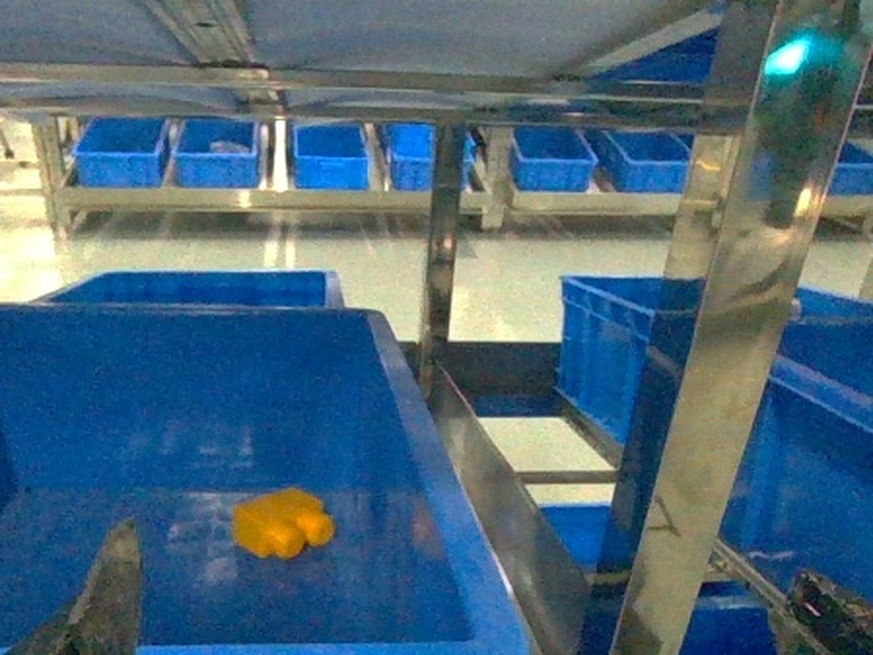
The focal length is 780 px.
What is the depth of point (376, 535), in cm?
53.1
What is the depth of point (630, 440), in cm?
36.4
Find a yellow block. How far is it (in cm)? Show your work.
Position in the image: (284, 523)
Edges: (233, 540), (325, 512)
Apparent span = √((325 - 233)² + (540 - 512)²) = 96 px
Actual span ≈ 7.5 cm
Distance from the camera = focal length × actual span / apparent span = 780 × 7.5 / 96 = 60.9 cm
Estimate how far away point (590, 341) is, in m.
1.02
